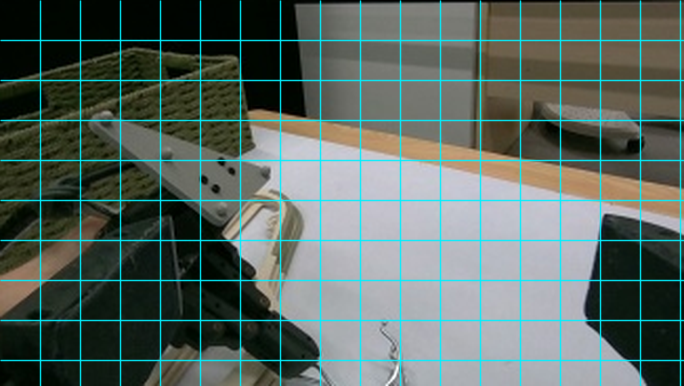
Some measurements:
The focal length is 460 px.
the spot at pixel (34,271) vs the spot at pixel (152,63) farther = the spot at pixel (152,63)
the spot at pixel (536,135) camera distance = 75.0 in
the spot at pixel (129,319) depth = 2.9 in
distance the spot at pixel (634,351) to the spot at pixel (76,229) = 9.4 in
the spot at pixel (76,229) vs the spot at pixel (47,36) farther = the spot at pixel (47,36)
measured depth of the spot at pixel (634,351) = 3.3 in
